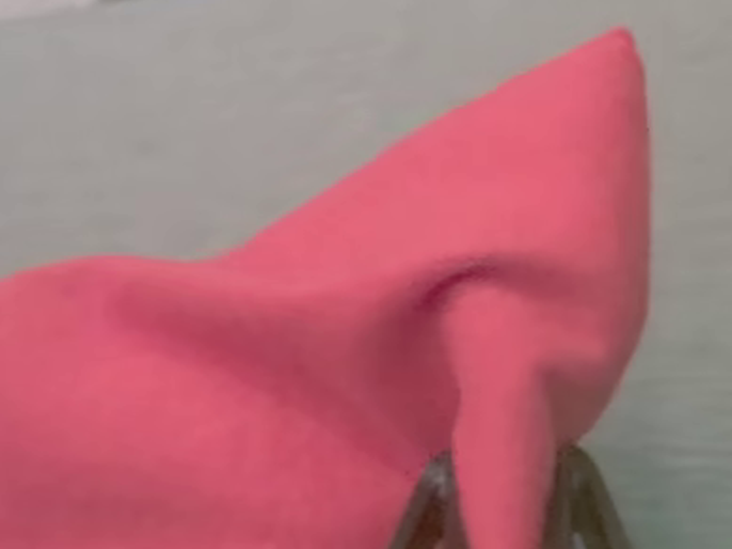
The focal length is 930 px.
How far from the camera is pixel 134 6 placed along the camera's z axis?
1.128ft

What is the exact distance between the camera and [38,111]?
301mm

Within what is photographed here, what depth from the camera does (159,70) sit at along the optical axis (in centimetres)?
29.9

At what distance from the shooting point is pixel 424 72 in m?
0.257

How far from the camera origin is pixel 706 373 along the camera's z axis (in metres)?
0.166

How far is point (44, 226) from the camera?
0.253 metres

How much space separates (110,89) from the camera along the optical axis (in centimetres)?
29.8
